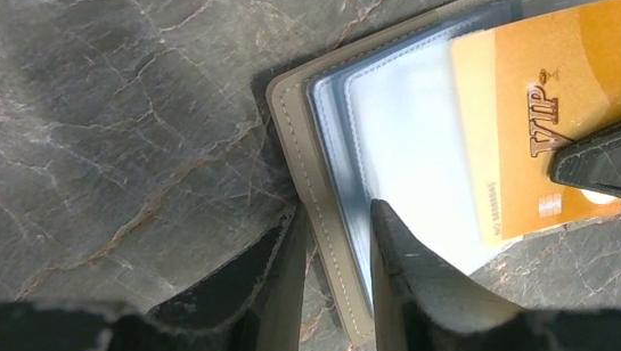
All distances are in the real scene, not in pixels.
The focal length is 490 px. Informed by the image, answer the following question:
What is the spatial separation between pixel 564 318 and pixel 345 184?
115mm

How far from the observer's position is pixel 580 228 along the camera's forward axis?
0.721 feet

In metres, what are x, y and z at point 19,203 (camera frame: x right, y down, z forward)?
(-0.069, 0.006, 0.121)

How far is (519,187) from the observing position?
0.555ft

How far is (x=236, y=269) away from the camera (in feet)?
0.310

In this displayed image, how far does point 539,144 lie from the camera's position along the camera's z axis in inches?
6.31

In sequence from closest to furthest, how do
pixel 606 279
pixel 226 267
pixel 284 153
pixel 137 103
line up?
pixel 226 267 < pixel 137 103 < pixel 284 153 < pixel 606 279

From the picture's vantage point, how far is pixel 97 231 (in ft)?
0.432

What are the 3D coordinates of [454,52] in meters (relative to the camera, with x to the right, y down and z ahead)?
(0.042, -0.036, 0.140)

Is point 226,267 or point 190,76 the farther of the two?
point 190,76

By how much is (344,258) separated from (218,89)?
69mm

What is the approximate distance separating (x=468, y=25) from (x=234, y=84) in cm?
7.2

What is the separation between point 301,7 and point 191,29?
2.9cm

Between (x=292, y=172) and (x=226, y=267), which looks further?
(x=292, y=172)

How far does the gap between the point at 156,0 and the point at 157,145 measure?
36 mm

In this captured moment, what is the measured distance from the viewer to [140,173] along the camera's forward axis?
13.0cm

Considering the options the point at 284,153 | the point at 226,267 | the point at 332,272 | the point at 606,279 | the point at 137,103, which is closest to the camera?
the point at 226,267

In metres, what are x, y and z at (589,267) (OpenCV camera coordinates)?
(0.138, 0.045, 0.235)

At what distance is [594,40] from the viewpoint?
5.41 inches

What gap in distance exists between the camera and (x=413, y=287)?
8.3cm

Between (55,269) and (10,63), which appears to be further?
(55,269)

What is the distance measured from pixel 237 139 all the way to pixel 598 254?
0.641 ft

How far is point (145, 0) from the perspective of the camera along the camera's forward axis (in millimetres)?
114
